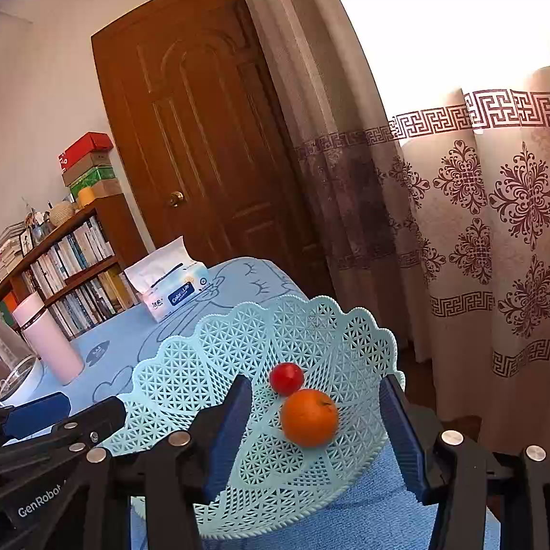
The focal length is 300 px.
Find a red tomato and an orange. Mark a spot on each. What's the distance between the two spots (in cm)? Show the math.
Red tomato: pixel (285, 377), depth ≈ 22.1 cm
Orange: pixel (309, 412), depth ≈ 17.4 cm
Gap across the image ≈ 2.2 cm
Depth gap = 22.1 − 17.4 = 4.7 cm
Distance = √(gap across the image² + depth gap²) = √(2.2² + 4.7²) = 5.2 cm
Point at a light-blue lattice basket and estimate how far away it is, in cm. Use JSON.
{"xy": [280, 481], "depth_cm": 16.6}
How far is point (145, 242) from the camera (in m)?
1.234
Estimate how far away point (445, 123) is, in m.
0.422
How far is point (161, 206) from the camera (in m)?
1.176
